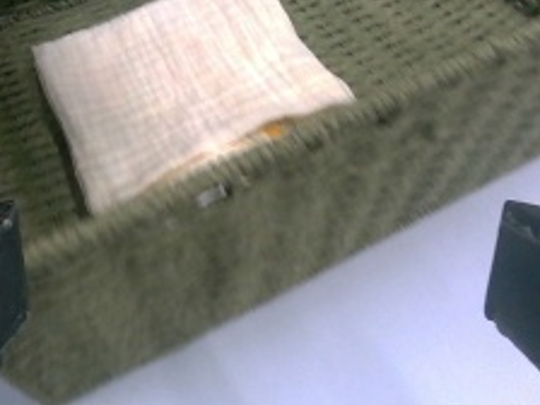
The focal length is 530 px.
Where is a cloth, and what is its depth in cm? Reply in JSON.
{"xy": [184, 85], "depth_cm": 28.9}
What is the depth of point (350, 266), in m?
0.251
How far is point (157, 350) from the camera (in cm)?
22.1
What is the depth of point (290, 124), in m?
0.263
